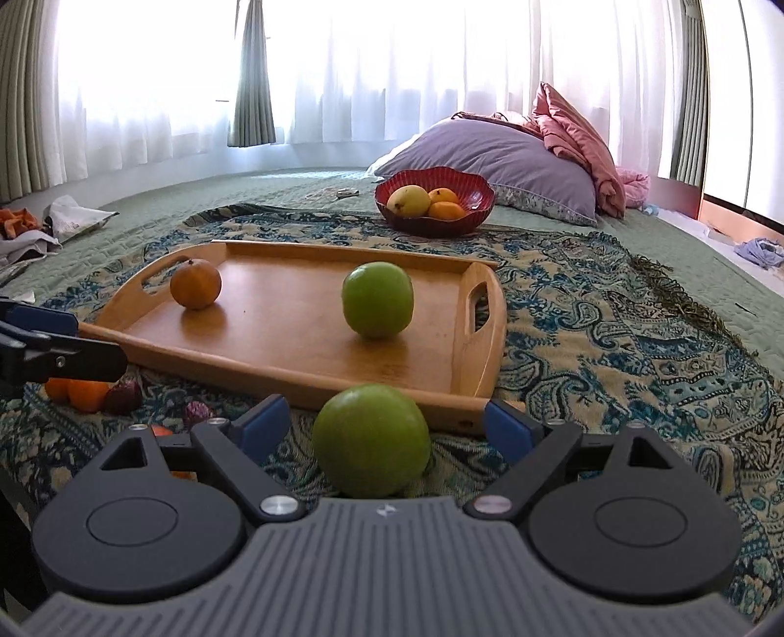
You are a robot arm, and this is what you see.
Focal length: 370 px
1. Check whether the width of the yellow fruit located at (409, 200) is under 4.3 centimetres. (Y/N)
N.
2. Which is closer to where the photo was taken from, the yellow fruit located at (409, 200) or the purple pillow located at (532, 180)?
yellow fruit
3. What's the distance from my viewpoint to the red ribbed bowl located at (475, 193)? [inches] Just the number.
25.4
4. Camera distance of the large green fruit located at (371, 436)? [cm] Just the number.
15.1
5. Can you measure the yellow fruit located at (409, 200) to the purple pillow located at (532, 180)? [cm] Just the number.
45.1
